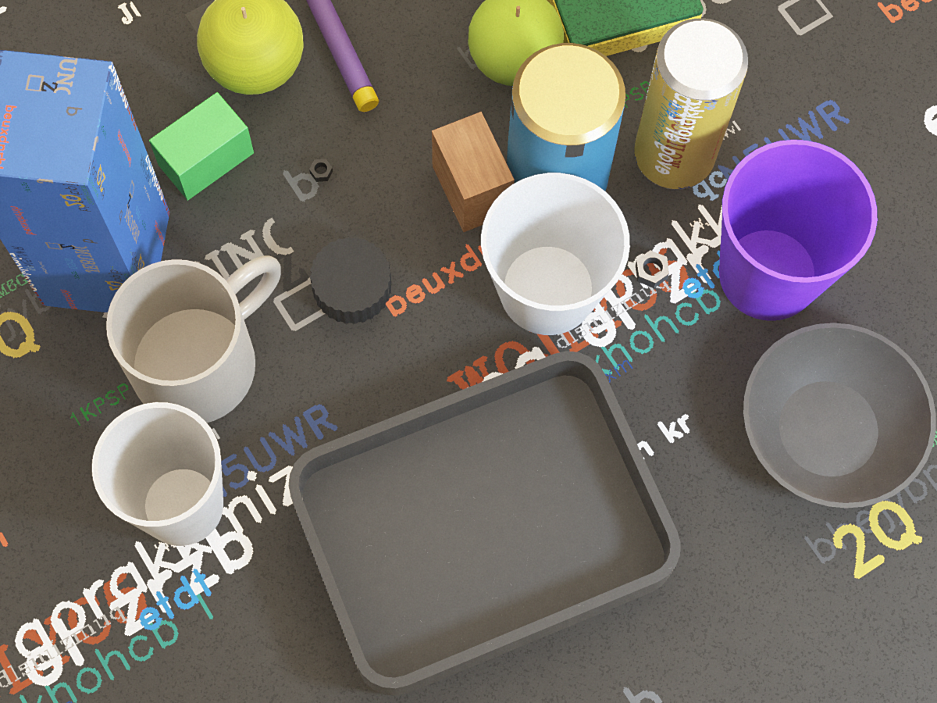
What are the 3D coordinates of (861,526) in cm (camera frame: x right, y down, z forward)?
(23.8, 10.6, 104.2)

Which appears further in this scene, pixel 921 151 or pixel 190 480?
pixel 921 151

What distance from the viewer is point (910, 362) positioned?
1.038 m

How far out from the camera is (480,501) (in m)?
1.041

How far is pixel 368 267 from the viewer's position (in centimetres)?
106.8

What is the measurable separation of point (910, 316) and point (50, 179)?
0.537m

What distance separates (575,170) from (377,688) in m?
0.325

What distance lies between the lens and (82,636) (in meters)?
1.015

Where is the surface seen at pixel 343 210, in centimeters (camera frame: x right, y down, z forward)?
(-8.0, -9.0, 110.4)

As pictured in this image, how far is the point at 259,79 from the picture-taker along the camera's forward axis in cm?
108.9

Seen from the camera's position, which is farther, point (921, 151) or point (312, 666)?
point (921, 151)

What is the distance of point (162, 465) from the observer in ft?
3.380

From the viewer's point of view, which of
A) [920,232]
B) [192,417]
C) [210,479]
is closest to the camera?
[192,417]

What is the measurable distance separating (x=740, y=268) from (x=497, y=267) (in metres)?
0.149

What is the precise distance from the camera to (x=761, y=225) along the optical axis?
3.583 feet

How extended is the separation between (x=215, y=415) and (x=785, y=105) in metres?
0.424

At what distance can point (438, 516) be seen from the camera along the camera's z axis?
103.7cm
